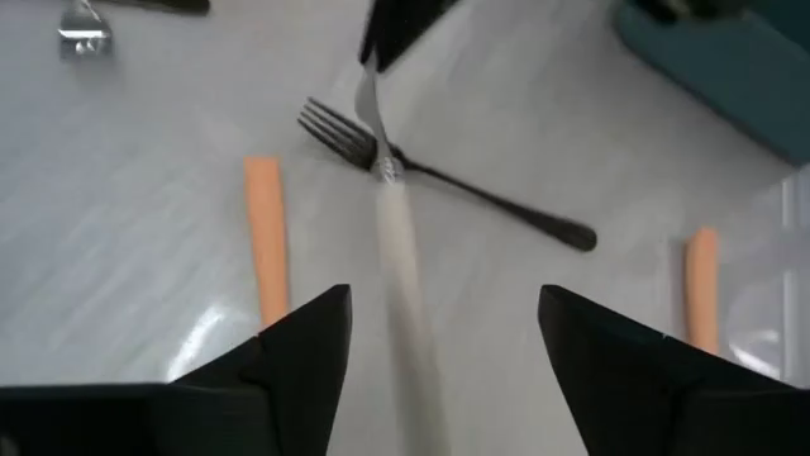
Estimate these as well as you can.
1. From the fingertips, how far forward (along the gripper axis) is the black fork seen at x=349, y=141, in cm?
The black fork seen at x=349, y=141: 17.8 centimetres.
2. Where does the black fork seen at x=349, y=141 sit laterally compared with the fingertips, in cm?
Looks like 4.9 centimetres to the left.
